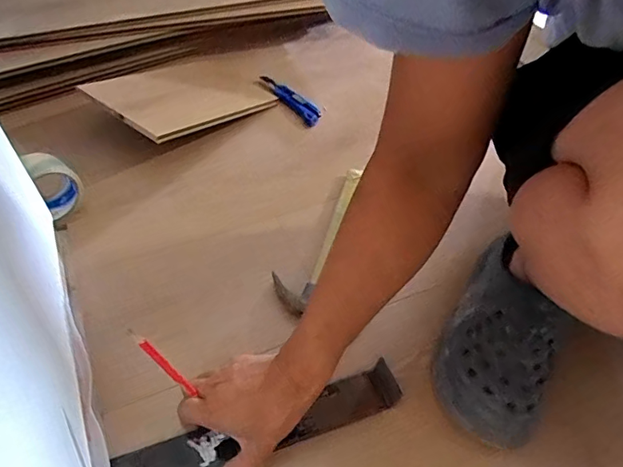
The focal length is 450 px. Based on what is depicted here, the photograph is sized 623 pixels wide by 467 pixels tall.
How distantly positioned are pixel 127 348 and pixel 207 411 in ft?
0.545

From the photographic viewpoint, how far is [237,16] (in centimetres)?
90.5

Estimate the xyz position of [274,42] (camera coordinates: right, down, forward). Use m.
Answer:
(-0.079, -0.394, 0.964)

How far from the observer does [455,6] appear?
24.5 centimetres

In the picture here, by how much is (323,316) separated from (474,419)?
0.199 meters

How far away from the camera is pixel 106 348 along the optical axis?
1.725ft

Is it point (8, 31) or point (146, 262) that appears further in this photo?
point (8, 31)

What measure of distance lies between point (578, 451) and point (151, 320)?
51.6 cm

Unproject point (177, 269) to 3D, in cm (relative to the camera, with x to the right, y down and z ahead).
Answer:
(-18.5, 5.1, 60.9)

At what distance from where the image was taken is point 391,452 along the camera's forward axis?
480mm

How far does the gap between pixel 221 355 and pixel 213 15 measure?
0.675 m

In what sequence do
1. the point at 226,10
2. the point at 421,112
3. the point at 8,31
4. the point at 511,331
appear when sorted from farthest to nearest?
the point at 226,10 → the point at 8,31 → the point at 511,331 → the point at 421,112

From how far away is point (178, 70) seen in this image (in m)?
0.851

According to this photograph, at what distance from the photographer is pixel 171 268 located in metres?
0.609

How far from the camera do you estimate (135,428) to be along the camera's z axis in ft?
1.543

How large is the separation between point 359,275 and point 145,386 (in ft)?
0.936

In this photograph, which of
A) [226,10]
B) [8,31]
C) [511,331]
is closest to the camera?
[511,331]

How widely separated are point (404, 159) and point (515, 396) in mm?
278

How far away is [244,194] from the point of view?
71.5cm

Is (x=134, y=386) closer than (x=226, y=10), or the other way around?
(x=134, y=386)

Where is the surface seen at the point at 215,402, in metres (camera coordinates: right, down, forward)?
(-0.094, 0.165, 0.426)

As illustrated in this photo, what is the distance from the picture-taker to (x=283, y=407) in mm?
417

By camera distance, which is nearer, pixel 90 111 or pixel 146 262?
pixel 146 262
